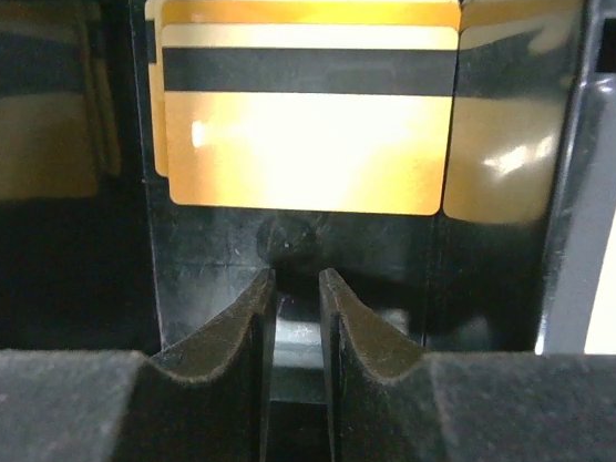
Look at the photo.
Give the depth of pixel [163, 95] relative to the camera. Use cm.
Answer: 13.3
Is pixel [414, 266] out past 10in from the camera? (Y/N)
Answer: N
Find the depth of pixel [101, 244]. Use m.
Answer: 0.124
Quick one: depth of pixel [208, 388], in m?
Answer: 0.049
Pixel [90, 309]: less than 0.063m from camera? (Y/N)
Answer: N
